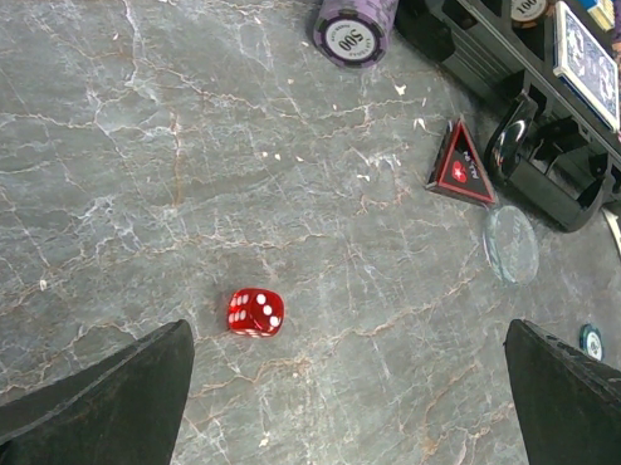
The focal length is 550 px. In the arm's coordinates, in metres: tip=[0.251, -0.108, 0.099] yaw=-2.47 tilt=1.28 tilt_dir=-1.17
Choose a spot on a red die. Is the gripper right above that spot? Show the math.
Red die: pixel (255, 306)
Where the gripper would land: (195, 364)
Offset right in the picture ~ 0.016 m
Offset up in the picture ~ 0.024 m
Picture right, in the arm's axes = (cos(yaw), sin(yaw)) = (cos(-2.47), sin(-2.47)) = (-0.783, -0.622)
Picture up, in the arm's axes = (-sin(yaw), cos(yaw)) = (0.622, -0.783)
Move = offset right * picture right + offset up * picture up = 0.016 * (-0.783, -0.622) + 0.024 * (0.622, -0.783) = (0.002, -0.029) m
Goal = tip + move = (0.251, -0.108) + (0.002, -0.029) = (0.253, -0.137) m
Distance to move = sqrt(0.002**2 + (-0.029)**2) = 0.029 m
Lined up (within 0.02 m)? 0.029 >= 0.02, so no
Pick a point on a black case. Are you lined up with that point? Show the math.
Black case: pixel (585, 177)
Where the gripper would land: (195, 364)
Offset right in the picture ~ 0.316 m
Offset up in the picture ~ 0.173 m
Picture right, in the arm's axes = (cos(yaw), sin(yaw)) = (cos(-2.47), sin(-2.47)) = (-0.783, -0.622)
Picture up, in the arm's axes = (-sin(yaw), cos(yaw)) = (0.622, -0.783)
Move = offset right * picture right + offset up * picture up = 0.316 * (-0.783, -0.622) + 0.173 * (0.622, -0.783) = (-0.140, -0.332) m
Goal = tip + move = (0.251, -0.108) + (-0.140, -0.332) = (0.111, -0.440) m
Distance to move = sqrt((-0.140)**2 + (-0.332)**2) = 0.360 m
Lined up (within 0.02 m)? 0.360 >= 0.02, so no
